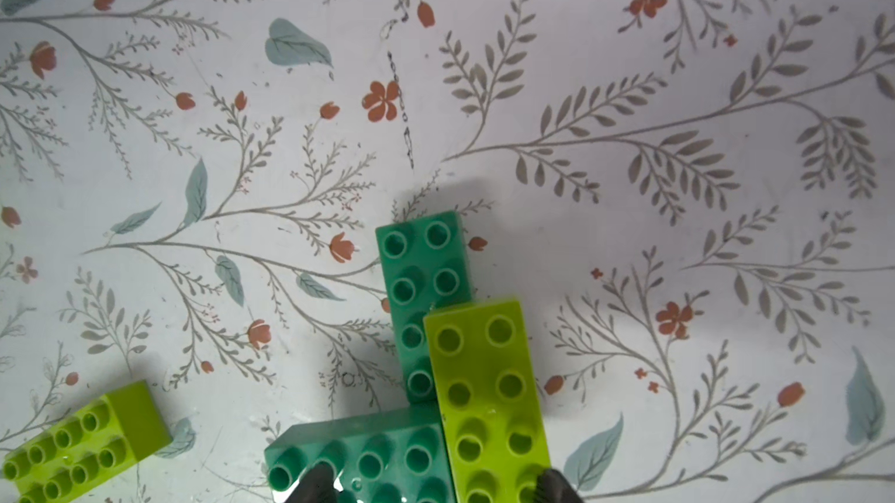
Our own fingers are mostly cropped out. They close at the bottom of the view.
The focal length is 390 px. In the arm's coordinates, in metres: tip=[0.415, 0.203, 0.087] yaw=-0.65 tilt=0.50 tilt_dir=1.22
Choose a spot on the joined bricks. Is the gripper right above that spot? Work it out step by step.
Joined bricks: at (484, 406)
Spot straight below the gripper: (450, 444)
Gap right in the image ~ 0.010 m
Gap up in the image ~ 0.011 m
Image right, in the arm's axes = (cos(yaw), sin(yaw)) = (cos(-0.65), sin(-0.65)) = (0.796, -0.605)
Image up, in the arm's axes = (-sin(yaw), cos(yaw)) = (0.605, 0.796)
Move = gap right * image right + gap up * image up = 0.010 * (0.796, -0.605) + 0.011 * (0.605, 0.796) = (0.015, 0.003) m
Target = tip + move = (0.415, 0.203) + (0.015, 0.003) = (0.430, 0.206) m
Length of the move = sqrt(0.015**2 + 0.003**2) = 0.015 m
Lined up (within 0.02 m)? 0.015 < 0.02, so yes
